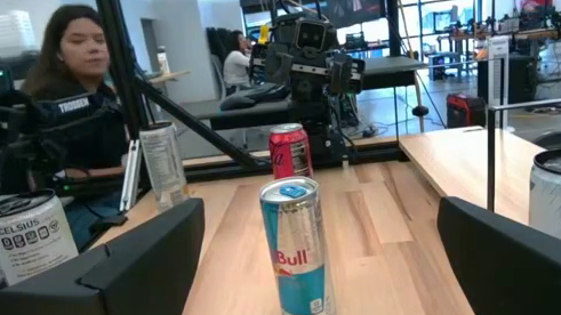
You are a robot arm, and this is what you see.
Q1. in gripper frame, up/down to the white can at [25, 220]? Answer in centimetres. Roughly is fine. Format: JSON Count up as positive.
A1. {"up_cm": -11}

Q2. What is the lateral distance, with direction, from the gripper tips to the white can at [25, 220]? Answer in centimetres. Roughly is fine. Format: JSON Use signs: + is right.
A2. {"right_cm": -23}

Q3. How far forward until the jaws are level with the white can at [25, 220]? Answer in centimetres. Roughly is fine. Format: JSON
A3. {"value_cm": 17}

